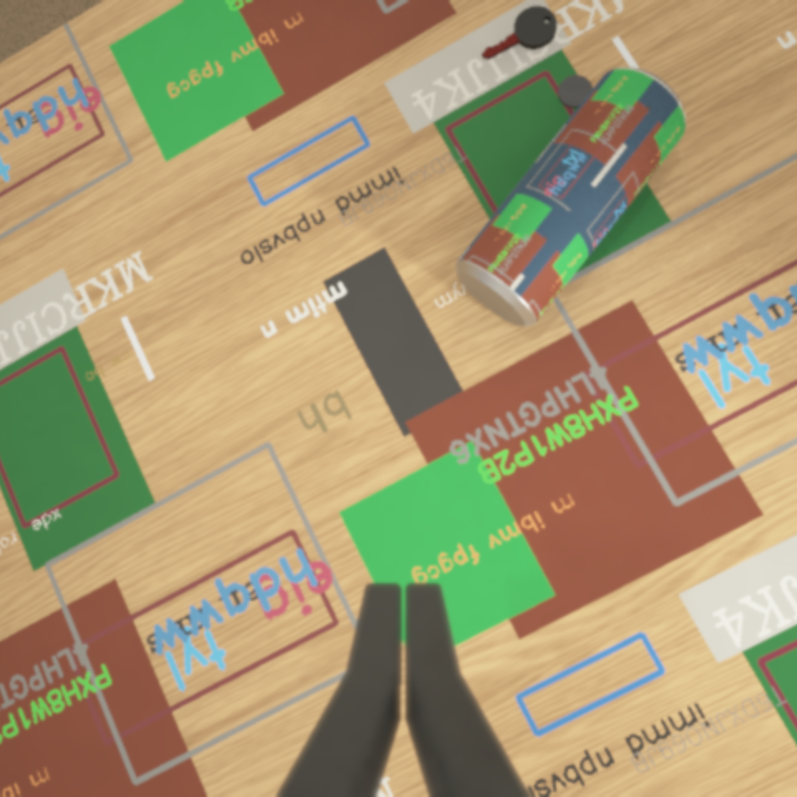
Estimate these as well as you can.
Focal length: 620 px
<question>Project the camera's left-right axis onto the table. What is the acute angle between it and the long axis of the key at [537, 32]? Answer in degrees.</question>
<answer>45</answer>
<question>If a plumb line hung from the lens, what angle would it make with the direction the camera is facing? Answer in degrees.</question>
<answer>10</answer>
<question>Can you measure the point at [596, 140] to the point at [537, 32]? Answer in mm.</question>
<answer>110</answer>
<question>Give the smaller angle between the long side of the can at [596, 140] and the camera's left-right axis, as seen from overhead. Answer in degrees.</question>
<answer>51</answer>
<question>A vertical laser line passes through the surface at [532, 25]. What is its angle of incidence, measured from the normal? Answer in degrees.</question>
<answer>0</answer>
